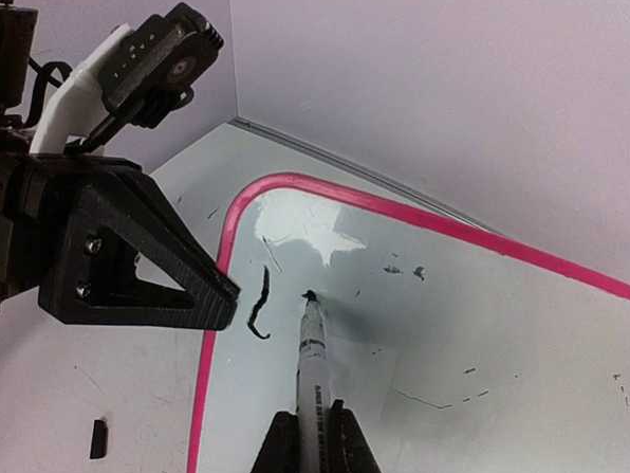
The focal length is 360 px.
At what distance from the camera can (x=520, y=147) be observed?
1.395 ft

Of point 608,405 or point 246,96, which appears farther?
point 246,96

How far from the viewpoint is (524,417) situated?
13.0cm

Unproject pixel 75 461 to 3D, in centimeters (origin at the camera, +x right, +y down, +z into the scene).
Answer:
(-24.0, 22.4, 26.1)

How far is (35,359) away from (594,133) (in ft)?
2.391

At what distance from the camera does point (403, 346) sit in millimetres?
138

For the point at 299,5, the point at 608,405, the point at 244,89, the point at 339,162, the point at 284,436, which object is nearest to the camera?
the point at 284,436

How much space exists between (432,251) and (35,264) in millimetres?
157

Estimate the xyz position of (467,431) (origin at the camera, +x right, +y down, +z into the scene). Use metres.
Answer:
(0.069, 0.087, 0.137)

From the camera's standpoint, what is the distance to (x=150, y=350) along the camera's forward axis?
0.355 metres

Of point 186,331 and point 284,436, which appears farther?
point 186,331

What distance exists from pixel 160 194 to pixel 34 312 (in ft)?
1.244

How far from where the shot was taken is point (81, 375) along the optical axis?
324 mm

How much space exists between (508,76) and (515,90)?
0.019 meters

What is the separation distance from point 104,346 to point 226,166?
1.090 ft

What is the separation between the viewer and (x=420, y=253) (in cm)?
13.1

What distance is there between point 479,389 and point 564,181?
40.8 centimetres

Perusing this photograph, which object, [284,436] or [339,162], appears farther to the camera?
[339,162]

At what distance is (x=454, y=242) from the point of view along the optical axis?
5.04 inches

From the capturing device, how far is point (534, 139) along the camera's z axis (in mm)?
405

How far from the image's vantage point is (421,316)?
0.443 ft

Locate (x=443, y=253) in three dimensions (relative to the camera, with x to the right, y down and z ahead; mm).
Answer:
(48, 6, 129)

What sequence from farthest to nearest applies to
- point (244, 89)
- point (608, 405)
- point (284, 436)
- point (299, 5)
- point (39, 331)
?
1. point (244, 89)
2. point (299, 5)
3. point (39, 331)
4. point (608, 405)
5. point (284, 436)
